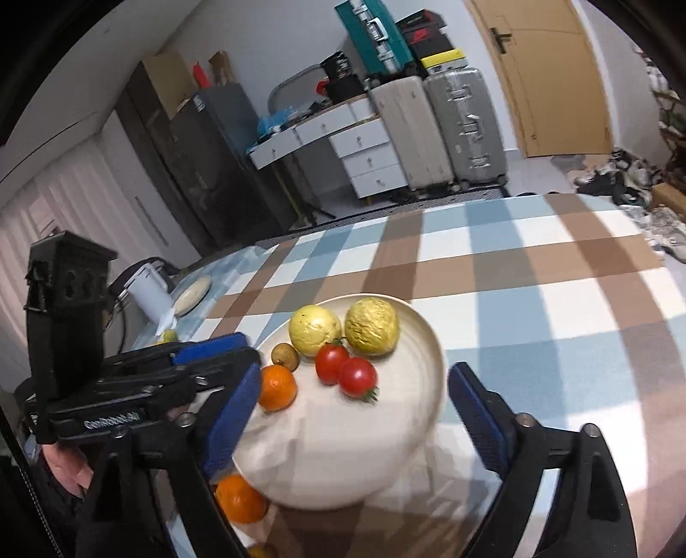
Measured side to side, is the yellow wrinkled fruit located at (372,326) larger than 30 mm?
yep
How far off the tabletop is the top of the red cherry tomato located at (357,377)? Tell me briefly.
Its top is 31 mm up.
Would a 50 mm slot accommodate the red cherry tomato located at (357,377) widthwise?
yep
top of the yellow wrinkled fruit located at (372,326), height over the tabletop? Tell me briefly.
Its top is 49 mm up.
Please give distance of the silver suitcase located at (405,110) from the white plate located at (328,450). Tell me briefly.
roughly 1582 mm
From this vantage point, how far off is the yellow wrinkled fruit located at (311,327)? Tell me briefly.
Looks like 225 mm.
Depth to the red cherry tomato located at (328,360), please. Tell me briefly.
The camera is 208 mm from the red cherry tomato located at (328,360).
